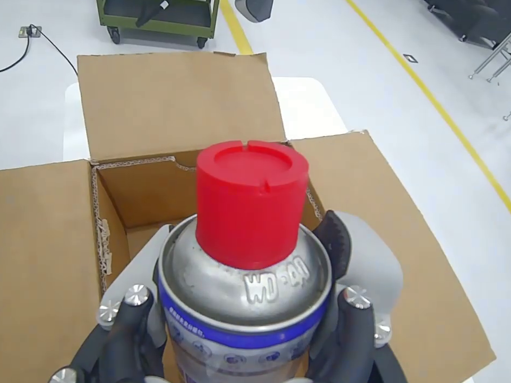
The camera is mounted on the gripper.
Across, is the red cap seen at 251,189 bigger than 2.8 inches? no
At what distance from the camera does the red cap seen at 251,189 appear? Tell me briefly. 2.7 inches from the camera.
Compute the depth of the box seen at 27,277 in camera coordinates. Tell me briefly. That's 8.0 inches.
